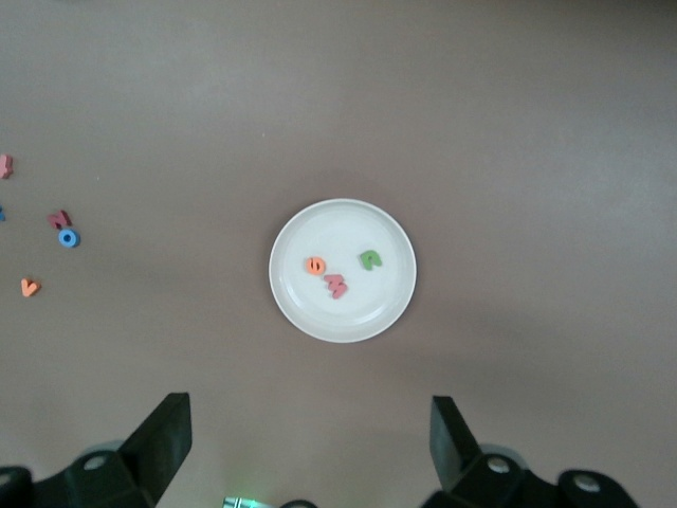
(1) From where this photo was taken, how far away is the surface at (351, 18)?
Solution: That's 51.3 cm.
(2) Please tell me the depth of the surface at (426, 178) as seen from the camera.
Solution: Depth: 54.8 cm.
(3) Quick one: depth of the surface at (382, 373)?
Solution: 60.5 cm or so.
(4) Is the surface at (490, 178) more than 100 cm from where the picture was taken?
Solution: No.
